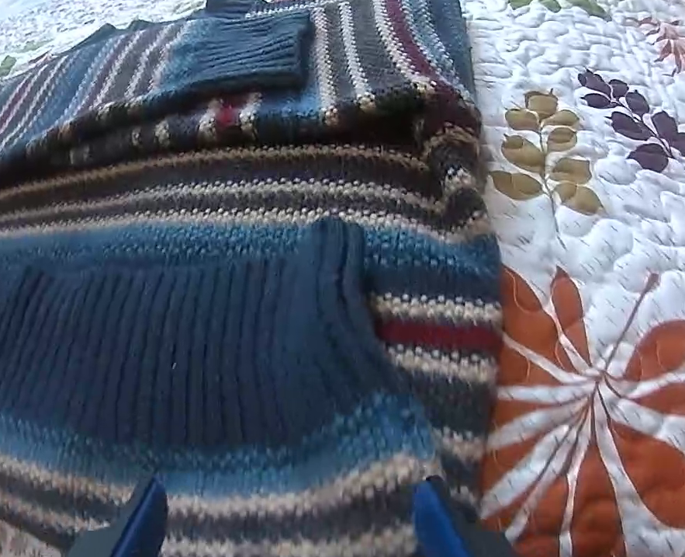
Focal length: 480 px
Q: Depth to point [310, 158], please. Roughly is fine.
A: Approx. 235 millimetres.
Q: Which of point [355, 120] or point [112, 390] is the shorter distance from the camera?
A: Point [112, 390].
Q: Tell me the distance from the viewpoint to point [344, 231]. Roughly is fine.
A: Approx. 199 millimetres.
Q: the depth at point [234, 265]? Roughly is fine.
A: Approx. 207 millimetres.
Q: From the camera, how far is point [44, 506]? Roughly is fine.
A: Approx. 164 millimetres.
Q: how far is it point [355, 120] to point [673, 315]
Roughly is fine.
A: Approx. 172 millimetres.
